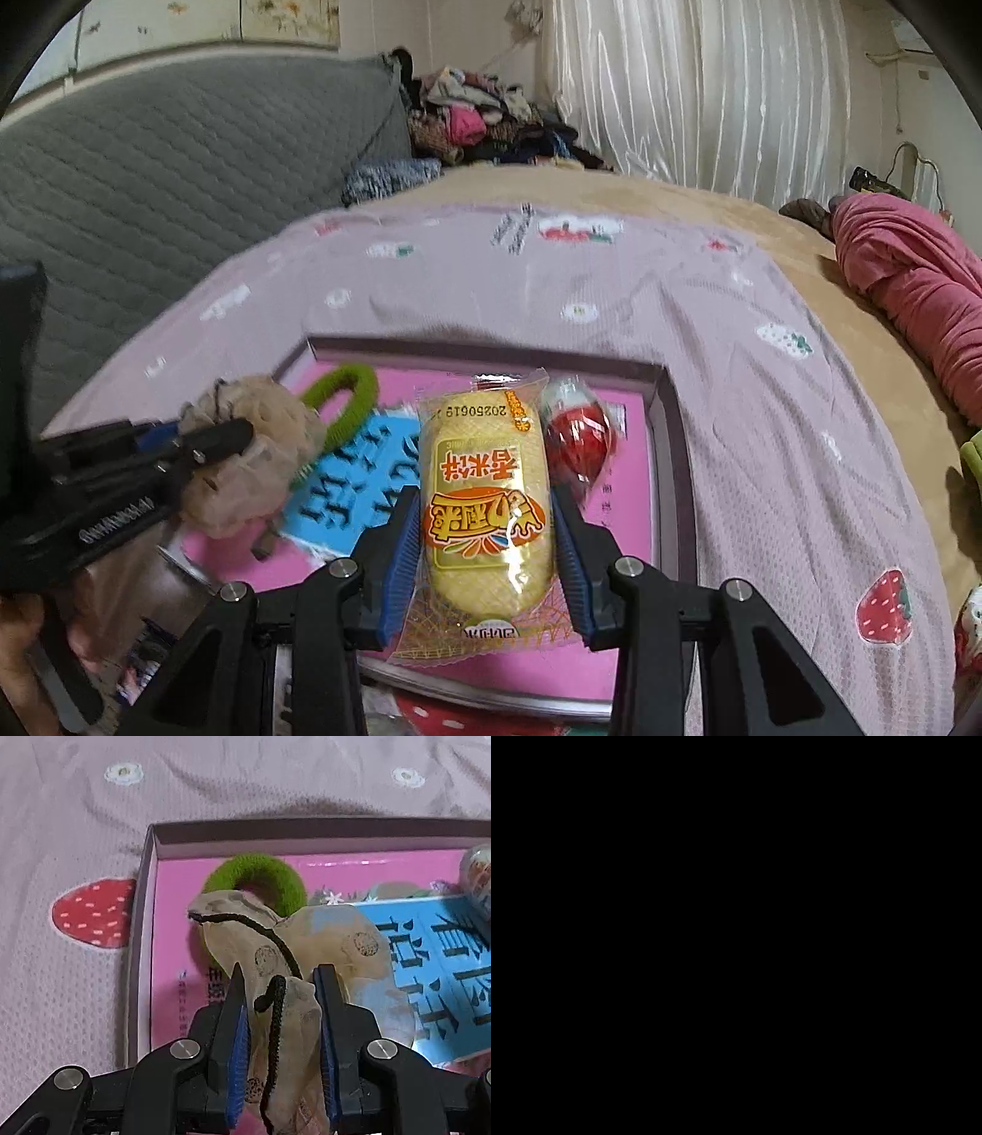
For point (x=130, y=824) and the crumpled beige stocking seen at (x=295, y=1047), how much farther from the camera is the first?
Approximately 175 millimeters
Does point (x=367, y=851) or the pink tray seen at (x=145, y=922) sit farther from the camera?
Point (x=367, y=851)
Which lies at a shorter distance from the camera: the lilac strawberry-print sheet seen at (x=45, y=797) or point (x=472, y=1045)?
Point (x=472, y=1045)
